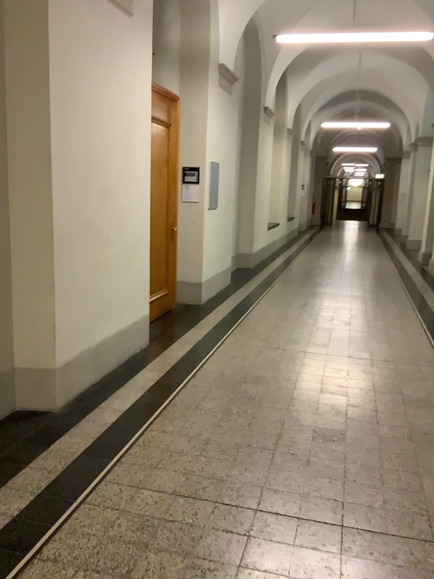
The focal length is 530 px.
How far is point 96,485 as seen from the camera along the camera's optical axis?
268 centimetres

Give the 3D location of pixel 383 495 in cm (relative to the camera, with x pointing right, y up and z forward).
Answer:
(85, -105, 269)

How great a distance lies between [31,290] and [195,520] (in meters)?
1.78

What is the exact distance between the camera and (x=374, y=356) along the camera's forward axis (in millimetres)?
4869

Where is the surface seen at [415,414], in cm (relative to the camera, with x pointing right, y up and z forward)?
(139, -87, 369)

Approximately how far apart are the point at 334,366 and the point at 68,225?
99.2 inches

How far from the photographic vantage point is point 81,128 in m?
3.60

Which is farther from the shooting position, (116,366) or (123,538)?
(116,366)

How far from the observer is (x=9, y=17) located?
3.01m

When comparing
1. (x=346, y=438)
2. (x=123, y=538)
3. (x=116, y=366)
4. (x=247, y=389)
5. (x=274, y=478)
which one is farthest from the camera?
(x=116, y=366)

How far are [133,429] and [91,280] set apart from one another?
1.19 metres

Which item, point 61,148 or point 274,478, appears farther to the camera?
point 61,148

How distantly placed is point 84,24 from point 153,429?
8.84 ft

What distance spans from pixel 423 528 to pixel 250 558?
86cm

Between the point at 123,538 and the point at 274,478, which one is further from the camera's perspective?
the point at 274,478

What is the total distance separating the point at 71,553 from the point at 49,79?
262cm

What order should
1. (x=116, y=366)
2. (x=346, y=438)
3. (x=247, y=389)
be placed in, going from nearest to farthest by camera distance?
(x=346, y=438)
(x=247, y=389)
(x=116, y=366)

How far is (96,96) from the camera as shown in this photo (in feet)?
12.4

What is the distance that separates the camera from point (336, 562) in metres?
2.20

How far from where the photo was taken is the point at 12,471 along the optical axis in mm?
2794

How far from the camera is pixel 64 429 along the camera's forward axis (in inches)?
130

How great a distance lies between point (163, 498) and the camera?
8.56 ft

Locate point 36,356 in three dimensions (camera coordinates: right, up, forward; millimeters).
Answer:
(-1178, -441, 3462)
